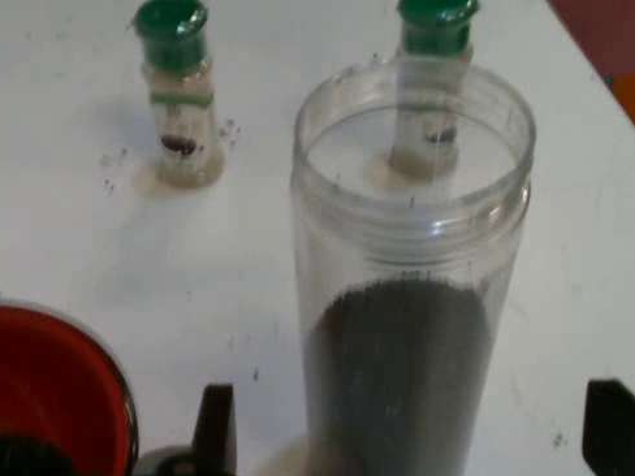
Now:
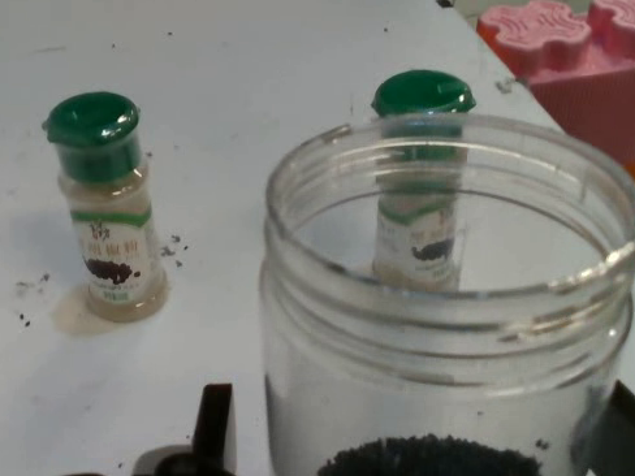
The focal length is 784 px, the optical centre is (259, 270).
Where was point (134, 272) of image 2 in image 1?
[199, 146]
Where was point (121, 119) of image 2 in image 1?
[193, 17]
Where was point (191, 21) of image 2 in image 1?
out of view
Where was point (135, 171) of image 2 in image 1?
[202, 61]
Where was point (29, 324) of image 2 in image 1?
[113, 188]
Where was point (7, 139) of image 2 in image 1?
[83, 34]
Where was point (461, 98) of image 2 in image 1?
[468, 3]
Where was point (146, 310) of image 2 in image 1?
[207, 178]
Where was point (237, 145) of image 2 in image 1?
[282, 41]
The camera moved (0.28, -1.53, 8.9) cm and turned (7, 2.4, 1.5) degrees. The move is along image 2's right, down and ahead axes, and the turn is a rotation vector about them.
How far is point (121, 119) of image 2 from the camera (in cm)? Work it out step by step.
Match in image 1: (193, 17)
Lens distortion: small
Corrected for the turn = (193, 17) rotated by (-7, -2.4, -1.5) degrees = (157, 121)
Shift in x = 157 − 121 = 36 px
Pixels from centre = 157 − 259 = -102 px
Depth = (focal length × move right − pixels from centre × move ahead) / shift = (784 × 0.28 − (-102) × 8.9) / 36 = (219.52 − (-907.8)) / 36 = 1127.32 / 36 = 31.3 cm
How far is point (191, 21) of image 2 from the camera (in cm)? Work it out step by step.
Match in image 1: out of view, so can't triangulate
Depth ≈ 60.5 cm
